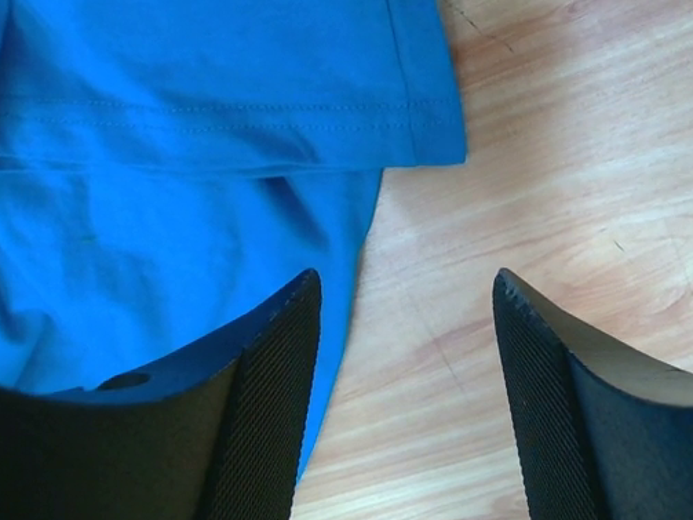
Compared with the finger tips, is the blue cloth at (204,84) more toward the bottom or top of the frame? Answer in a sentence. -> The blue cloth at (204,84) is nearer the top of the frame than the finger tips.
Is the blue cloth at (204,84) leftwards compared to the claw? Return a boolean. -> True
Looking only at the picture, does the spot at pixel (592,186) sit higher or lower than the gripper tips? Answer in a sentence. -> The spot at pixel (592,186) is higher in the picture.
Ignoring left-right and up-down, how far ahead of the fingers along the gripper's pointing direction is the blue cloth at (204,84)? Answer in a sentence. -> Along the gripper's pointing direction, the blue cloth at (204,84) lies ahead of the fingertips by 2.2 inches.
